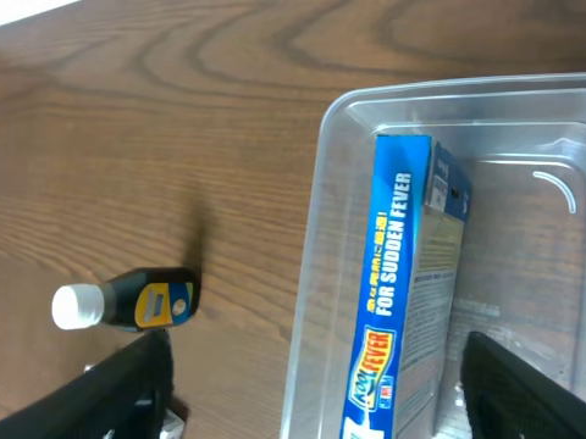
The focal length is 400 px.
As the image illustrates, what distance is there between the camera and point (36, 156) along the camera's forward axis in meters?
0.549

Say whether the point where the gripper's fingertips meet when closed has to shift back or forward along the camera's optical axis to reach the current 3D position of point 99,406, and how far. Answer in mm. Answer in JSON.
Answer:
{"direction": "back", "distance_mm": 28}

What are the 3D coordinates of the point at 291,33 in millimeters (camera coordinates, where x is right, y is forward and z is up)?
(-1, 335, 158)

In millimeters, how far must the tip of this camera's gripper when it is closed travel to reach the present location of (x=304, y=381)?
111

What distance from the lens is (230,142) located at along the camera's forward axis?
0.361m

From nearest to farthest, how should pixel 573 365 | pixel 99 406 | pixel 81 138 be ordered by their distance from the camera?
pixel 99 406 < pixel 573 365 < pixel 81 138

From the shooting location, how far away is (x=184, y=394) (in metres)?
0.364

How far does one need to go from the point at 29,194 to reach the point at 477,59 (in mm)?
565

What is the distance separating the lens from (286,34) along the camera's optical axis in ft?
1.108

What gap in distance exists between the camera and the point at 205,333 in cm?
35.7

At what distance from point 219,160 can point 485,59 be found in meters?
0.231

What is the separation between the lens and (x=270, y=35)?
347 millimetres

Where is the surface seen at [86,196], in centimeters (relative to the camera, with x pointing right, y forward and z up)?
(-24.2, 47.7, 2.7)

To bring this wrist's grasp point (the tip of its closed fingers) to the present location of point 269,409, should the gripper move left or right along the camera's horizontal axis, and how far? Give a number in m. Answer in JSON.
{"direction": "left", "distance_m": 0.024}

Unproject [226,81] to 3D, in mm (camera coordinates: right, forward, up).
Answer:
(-61, 370, 129)

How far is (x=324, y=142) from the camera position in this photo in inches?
7.59

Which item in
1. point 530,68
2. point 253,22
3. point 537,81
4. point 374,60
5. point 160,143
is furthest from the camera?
point 160,143

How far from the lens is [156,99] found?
422mm

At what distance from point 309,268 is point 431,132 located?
3.78 inches

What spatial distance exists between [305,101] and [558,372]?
253 mm

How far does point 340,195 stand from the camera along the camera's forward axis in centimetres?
20.6

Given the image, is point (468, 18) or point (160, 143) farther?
point (160, 143)

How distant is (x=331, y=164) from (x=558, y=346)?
0.164 m

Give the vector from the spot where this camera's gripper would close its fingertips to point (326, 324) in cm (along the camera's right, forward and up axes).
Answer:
(1.2, 11.4, -2.1)

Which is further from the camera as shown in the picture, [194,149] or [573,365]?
[194,149]

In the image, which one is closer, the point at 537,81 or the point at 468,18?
the point at 537,81

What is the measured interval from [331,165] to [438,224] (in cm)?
5.9
